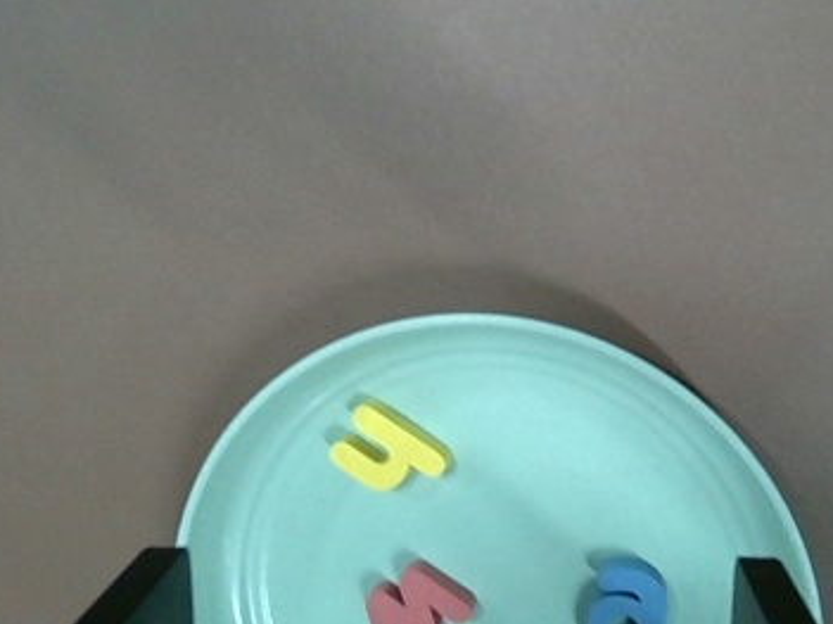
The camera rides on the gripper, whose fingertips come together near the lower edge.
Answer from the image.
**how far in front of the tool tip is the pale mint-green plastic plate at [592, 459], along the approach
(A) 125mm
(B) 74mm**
(A)

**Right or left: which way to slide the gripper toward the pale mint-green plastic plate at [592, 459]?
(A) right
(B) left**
(A)

